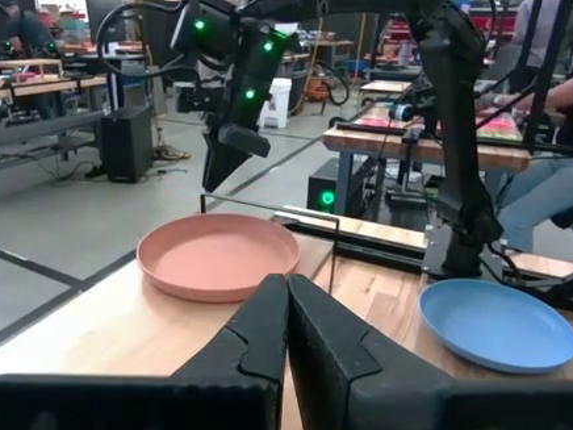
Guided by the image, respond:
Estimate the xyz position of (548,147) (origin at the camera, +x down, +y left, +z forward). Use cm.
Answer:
(-24.9, -97.1, 166.1)

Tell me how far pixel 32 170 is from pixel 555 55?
3894mm

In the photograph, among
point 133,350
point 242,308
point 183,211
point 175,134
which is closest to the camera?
point 242,308

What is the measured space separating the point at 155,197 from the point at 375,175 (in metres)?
1.64

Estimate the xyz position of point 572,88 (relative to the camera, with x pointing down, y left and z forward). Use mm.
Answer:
(-470, -1059, 1669)

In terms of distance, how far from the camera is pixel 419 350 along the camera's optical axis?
0.59 m

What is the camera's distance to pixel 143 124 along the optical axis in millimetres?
3603

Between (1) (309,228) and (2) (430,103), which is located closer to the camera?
(1) (309,228)

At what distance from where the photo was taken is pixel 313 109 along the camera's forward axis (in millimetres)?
5984

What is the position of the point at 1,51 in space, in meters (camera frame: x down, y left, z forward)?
(-1.633, 2.843, 4.007)

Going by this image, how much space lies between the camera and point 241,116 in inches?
20.58

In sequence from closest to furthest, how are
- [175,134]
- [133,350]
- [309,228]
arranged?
[133,350] → [309,228] → [175,134]

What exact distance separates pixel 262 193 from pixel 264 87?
2.88m

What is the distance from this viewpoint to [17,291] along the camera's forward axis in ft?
6.72

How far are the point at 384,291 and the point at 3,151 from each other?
3731 millimetres

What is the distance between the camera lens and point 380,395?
0.173 ft

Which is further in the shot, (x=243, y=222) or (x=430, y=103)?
(x=430, y=103)

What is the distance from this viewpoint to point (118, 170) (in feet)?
11.42

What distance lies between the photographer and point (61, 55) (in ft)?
11.81

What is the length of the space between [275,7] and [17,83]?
10.411 ft

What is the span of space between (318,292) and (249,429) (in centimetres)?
5.9

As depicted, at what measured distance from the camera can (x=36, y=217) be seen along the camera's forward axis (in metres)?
2.83

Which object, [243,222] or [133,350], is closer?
[133,350]
